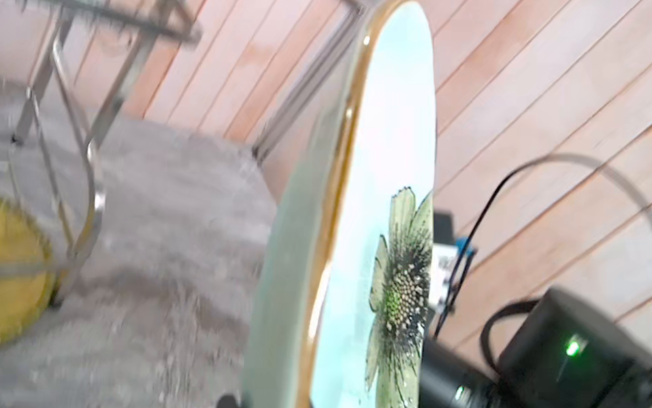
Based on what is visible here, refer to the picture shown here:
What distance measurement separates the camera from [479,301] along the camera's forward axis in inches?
28.32

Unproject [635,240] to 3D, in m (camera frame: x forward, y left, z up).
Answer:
(0.616, -0.365, -0.036)

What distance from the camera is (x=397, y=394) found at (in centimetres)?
19.2

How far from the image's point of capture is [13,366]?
15.91 inches

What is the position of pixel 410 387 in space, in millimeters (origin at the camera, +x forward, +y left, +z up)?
(202, -33, -69)

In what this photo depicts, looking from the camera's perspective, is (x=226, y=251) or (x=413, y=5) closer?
(x=413, y=5)

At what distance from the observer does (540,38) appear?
693 mm

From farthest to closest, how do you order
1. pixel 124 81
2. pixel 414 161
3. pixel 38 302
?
pixel 38 302 > pixel 124 81 > pixel 414 161

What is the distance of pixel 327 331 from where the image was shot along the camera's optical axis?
0.14 m

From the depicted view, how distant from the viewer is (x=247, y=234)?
766 mm

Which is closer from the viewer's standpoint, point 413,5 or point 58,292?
point 413,5

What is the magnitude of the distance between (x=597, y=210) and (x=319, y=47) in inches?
20.80

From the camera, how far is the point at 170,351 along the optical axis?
53.0 cm

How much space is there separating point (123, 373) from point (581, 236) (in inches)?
22.86

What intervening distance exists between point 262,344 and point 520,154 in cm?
68.1

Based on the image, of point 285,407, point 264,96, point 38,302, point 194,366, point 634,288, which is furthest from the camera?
point 264,96

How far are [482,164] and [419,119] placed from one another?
22.43 inches

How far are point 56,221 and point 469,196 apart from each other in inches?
23.04

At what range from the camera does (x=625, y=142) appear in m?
0.63

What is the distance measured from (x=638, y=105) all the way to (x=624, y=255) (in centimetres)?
17.3

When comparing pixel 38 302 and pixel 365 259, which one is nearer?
pixel 365 259

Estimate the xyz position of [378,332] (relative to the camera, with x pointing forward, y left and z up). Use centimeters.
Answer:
(17.8, -1.8, -4.3)

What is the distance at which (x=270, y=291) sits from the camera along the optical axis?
93 mm
